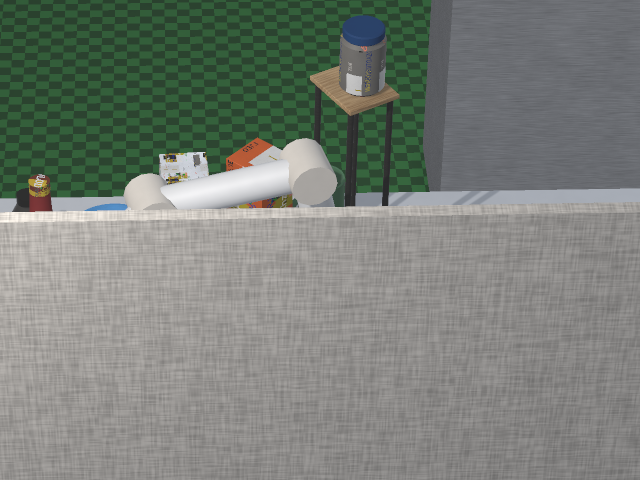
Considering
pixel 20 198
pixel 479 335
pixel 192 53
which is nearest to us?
pixel 479 335

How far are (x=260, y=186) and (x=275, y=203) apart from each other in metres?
0.256

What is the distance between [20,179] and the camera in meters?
4.997

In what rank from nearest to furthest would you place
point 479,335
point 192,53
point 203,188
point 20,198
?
1. point 479,335
2. point 203,188
3. point 20,198
4. point 192,53

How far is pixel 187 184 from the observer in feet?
11.074

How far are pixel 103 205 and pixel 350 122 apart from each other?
463 millimetres

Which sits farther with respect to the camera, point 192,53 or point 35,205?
point 192,53

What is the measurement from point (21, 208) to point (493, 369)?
2.765 feet

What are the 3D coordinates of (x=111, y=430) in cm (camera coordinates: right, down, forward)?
(-26.5, 24.2, 315.6)

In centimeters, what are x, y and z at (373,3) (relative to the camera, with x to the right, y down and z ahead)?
(11.9, -52.7, 553.6)

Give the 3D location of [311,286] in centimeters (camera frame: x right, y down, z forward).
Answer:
(-1.0, 5.7, 302.7)

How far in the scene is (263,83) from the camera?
207.92 inches

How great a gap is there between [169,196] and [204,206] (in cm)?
5.0

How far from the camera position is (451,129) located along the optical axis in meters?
4.693

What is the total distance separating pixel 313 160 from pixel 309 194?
0.155 ft

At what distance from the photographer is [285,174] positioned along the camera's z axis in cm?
334.6

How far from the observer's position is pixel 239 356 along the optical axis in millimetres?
3090

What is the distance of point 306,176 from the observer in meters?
3.325

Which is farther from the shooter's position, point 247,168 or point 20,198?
point 20,198

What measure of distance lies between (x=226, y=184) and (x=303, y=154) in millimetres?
113

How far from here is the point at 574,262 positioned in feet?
9.929

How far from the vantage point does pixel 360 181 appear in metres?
5.017
